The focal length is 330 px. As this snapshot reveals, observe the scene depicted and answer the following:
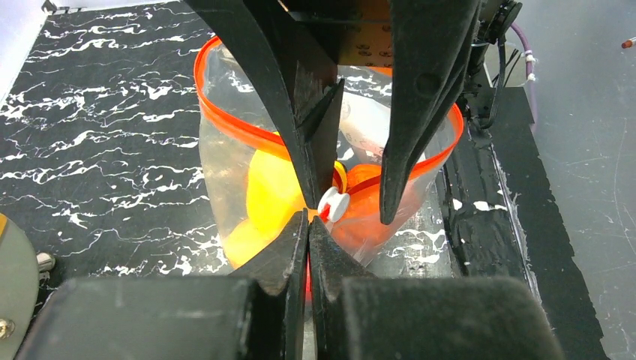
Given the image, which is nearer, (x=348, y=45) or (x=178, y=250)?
(x=348, y=45)

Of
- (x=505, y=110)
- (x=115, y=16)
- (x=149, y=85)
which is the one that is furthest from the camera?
(x=115, y=16)

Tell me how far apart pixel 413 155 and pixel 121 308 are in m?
0.116

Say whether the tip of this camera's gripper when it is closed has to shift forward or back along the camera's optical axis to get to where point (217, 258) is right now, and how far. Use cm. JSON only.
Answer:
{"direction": "forward", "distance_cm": 24.6}

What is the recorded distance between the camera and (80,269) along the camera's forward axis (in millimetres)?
408

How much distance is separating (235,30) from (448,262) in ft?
1.131

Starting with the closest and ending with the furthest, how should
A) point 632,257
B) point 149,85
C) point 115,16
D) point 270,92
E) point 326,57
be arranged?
1. point 270,92
2. point 326,57
3. point 632,257
4. point 149,85
5. point 115,16

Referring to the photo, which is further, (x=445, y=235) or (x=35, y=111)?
(x=35, y=111)

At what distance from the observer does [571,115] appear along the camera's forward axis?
0.428 m

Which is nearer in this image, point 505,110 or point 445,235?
point 445,235

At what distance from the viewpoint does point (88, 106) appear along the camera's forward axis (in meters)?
0.533

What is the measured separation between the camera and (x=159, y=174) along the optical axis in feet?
1.503

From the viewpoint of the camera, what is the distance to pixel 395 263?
1.213ft

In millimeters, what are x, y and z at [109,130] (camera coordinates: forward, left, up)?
(504, 317, 83)

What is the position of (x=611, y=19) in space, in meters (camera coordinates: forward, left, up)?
(0.492, -0.459, 0.250)

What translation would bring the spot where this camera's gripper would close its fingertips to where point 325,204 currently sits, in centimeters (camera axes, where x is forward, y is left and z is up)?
(0.8, -0.9, 0.8)

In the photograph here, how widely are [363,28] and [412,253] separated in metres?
0.299

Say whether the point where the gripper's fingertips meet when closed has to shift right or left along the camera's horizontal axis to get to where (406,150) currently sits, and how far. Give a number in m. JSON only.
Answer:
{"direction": "right", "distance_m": 0.038}

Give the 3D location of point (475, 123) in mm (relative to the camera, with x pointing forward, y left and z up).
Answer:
(436, -220, 81)

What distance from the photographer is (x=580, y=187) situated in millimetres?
384

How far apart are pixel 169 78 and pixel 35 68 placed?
276 mm

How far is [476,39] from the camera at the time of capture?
388mm

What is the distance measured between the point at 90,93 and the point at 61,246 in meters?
0.269

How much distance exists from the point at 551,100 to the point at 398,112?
1.489 ft

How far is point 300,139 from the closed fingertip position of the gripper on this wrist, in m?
0.039

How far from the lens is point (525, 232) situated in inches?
14.40

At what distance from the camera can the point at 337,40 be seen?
0.141m
